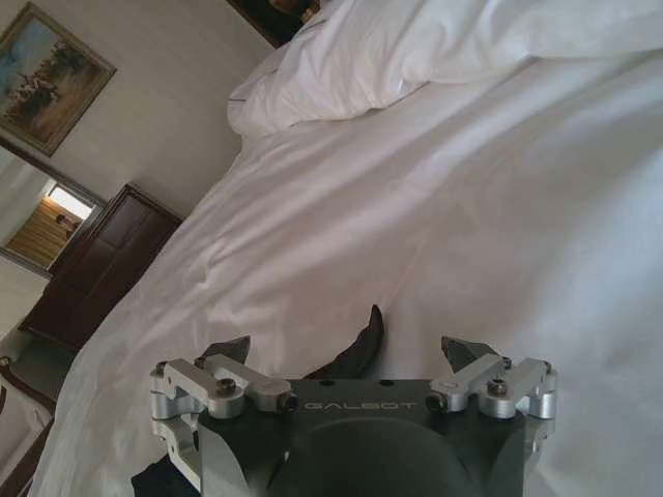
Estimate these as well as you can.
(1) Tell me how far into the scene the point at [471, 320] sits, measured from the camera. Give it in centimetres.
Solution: 23.4 centimetres.
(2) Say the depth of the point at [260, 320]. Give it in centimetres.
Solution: 48.3 centimetres.
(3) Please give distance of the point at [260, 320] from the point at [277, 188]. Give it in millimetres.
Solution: 264 millimetres.
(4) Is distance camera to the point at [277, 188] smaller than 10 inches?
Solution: No.
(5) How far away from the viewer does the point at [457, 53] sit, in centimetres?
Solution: 36.5 centimetres.
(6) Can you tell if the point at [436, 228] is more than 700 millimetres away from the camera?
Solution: No.
